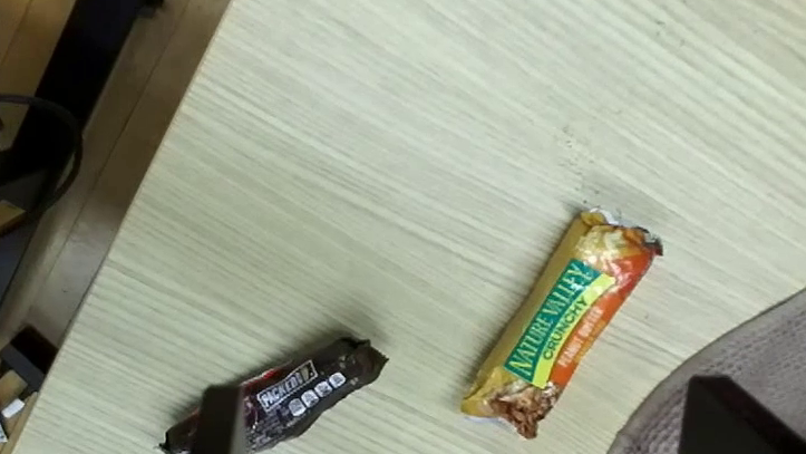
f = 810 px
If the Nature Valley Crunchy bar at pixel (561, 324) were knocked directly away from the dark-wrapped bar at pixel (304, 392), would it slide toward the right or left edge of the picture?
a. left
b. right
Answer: b.
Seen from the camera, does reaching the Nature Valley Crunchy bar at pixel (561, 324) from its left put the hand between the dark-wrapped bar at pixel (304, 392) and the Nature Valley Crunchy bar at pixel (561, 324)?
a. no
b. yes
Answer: b.
